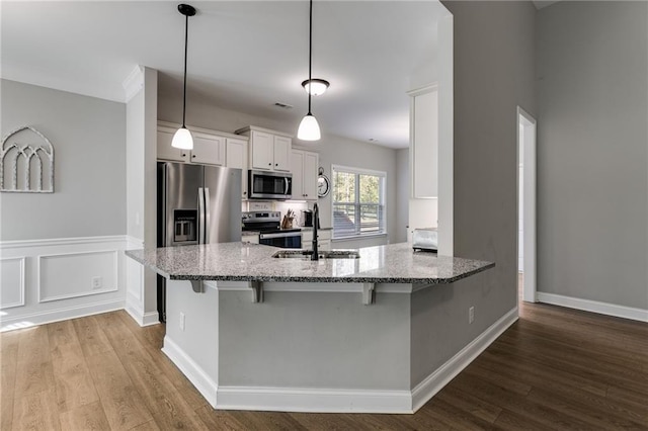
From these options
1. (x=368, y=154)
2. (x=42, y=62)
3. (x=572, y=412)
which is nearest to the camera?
(x=572, y=412)

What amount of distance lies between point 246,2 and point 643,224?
426 cm

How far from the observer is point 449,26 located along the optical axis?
7.83 feet

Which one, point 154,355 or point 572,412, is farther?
point 154,355

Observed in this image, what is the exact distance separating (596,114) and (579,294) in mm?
2021

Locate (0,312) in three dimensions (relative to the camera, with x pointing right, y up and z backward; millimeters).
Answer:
(-3153, -942, -3273)

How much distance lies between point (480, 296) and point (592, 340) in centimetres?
120

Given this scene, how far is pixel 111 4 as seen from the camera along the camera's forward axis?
2350 millimetres

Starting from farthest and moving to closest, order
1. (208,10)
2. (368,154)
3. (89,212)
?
(368,154), (89,212), (208,10)

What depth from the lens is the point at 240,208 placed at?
162 inches

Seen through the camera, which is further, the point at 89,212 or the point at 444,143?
the point at 89,212

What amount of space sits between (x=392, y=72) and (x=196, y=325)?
3.04m

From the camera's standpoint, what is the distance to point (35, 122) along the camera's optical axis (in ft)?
11.3

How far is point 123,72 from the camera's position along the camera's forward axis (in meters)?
3.47

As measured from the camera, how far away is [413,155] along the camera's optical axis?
9.50 feet

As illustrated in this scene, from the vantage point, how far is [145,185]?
336 cm

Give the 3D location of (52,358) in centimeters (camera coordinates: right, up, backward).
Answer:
(-216, -114, -267)

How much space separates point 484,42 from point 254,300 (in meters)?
2.75

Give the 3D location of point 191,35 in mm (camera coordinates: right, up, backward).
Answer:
(-1089, 1482, -2770)

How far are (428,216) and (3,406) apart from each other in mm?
3430

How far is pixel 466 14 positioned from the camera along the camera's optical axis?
2.54m

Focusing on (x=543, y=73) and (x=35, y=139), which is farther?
(x=543, y=73)

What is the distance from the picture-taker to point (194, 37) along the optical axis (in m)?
2.81
